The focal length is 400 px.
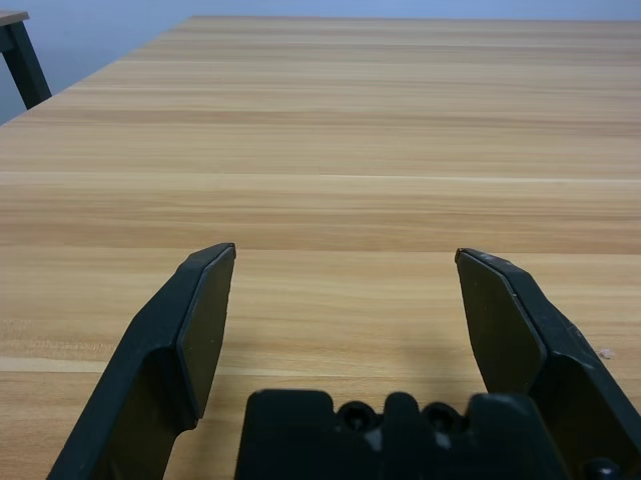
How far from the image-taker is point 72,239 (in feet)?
0.794

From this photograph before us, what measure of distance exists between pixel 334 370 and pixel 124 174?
24.0 centimetres

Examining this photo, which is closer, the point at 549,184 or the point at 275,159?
the point at 549,184

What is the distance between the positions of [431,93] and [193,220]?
343mm

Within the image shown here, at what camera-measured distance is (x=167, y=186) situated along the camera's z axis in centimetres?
29.4

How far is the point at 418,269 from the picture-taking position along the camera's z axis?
0.704 ft

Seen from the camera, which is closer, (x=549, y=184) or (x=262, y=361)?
(x=262, y=361)

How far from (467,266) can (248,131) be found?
0.306 metres

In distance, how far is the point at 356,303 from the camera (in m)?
0.195

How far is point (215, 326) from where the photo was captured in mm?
103

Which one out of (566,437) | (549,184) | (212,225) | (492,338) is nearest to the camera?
(566,437)

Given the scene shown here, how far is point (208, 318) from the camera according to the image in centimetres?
9.7

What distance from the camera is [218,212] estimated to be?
0.264 m

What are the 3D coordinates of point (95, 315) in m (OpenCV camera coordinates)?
(-0.109, 0.036, 0.190)

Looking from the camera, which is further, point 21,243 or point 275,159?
point 275,159

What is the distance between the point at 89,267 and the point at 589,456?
23.3 cm

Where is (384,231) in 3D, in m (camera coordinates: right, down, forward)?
(0.039, -0.006, 0.244)

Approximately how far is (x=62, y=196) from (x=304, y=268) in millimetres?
195

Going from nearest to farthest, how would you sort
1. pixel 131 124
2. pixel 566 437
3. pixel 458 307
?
pixel 566 437, pixel 458 307, pixel 131 124

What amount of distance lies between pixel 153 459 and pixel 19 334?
15.1 centimetres

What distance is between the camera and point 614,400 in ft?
0.222

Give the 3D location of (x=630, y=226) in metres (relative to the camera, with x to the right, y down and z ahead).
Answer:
(0.193, -0.010, 0.243)

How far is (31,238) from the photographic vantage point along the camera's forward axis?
24.3cm
